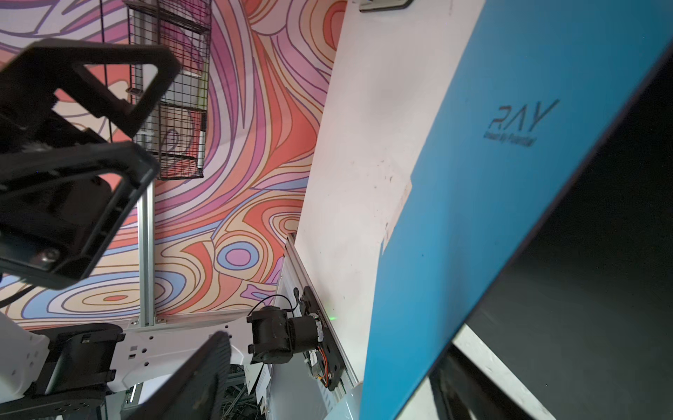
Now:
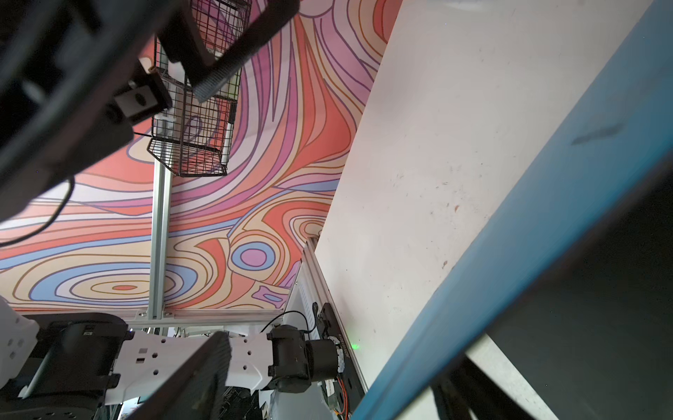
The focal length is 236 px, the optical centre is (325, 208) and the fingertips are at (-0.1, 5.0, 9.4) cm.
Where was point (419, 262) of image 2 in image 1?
[370, 229]
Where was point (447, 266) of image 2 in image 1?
[389, 227]
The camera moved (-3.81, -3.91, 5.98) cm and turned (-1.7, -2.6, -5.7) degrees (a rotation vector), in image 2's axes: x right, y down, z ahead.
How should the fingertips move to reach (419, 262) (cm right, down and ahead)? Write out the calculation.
In image 1: (370, 229)
Lens distortion: small
Corrected for the turn = (370, 229) rotated by (1.7, 2.6, 5.7) degrees = (379, 227)
Parallax in x = 379 - 419 = -40 px
Pixels from centre = 379 - 325 = 54 px
Depth = (focal length × move right - pixels from centre × move ahead) / parallax = (236 × (-3.81) - 54 × 5.98) / (-40) = (-899.16 - 322.92) / (-40) = -1222.08 / (-40) = 30.6 cm
Right of the camera ≈ 12.2 cm
Down from the camera ≈ 6.5 cm
From the fingertips = (right, down, depth) - fingertips = (12.2, 6.5, 30.6) - (-0.1, 5.0, 9.4) = (12.3, 1.5, 21.2) cm
Is that point where the fingertips would close? no
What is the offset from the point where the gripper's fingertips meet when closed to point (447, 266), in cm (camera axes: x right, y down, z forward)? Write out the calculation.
In image 1: (389, 227)
Lens distortion: small
Corrected for the turn = (389, 227) rotated by (1.7, 2.6, 5.7) degrees = (399, 227)
Parallax in x = 399 - 447 = -48 px
Pixels from centre = 399 - 325 = 74 px
Depth = (focal length × move right - pixels from centre × move ahead) / parallax = (236 × (-3.81) - 74 × 5.98) / (-48) = (-899.16 - 442.52) / (-48) = -1341.68 / (-48) = 28.0 cm
Right of the camera ≈ 14.7 cm
Down from the camera ≈ 6.4 cm
From the fingertips = (right, down, depth) - fingertips = (14.7, 6.4, 28.0) - (-0.1, 5.0, 9.4) = (14.8, 1.4, 18.6) cm
Is that point where the fingertips would close? no
